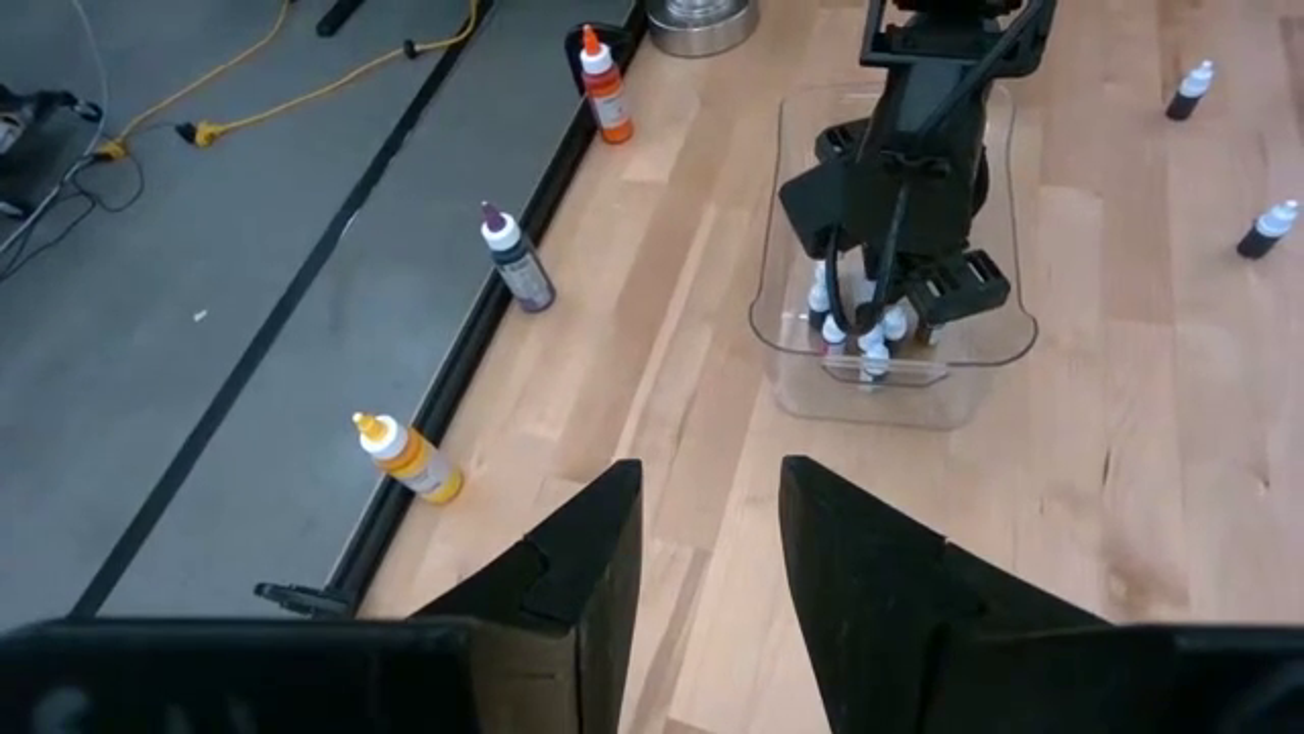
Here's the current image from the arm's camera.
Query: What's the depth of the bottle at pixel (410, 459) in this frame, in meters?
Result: Close to 0.455 m.
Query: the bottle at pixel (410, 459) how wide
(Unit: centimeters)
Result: 3.2 cm, roughly.
